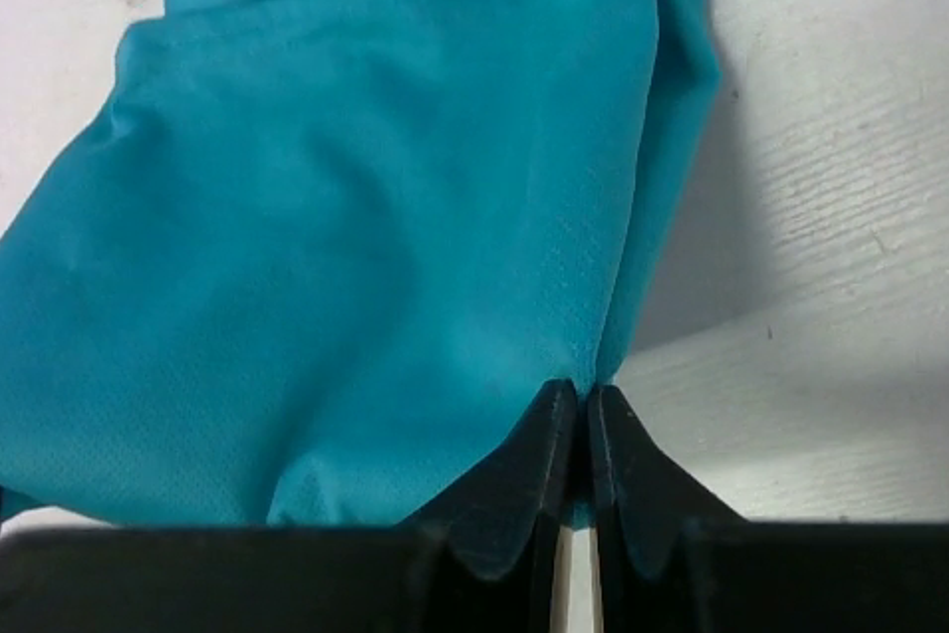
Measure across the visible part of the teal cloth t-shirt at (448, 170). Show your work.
Physical span ≈ 18.8 cm
Endpoints: (50, 170), (685, 170)
Apparent span = 685 - 50 = 635 px
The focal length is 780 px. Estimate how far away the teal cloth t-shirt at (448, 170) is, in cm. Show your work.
Depth = focal length · physical span / apparent span = 780 · 18.8 / 635 = 23.1 cm
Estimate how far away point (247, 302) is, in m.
0.212
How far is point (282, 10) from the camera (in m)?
0.250
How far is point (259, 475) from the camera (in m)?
0.194
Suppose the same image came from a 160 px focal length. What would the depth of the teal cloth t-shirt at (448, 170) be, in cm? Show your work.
Depth = focal length · physical span / apparent span = 160 · 18.8 / 635 = 4.7 cm
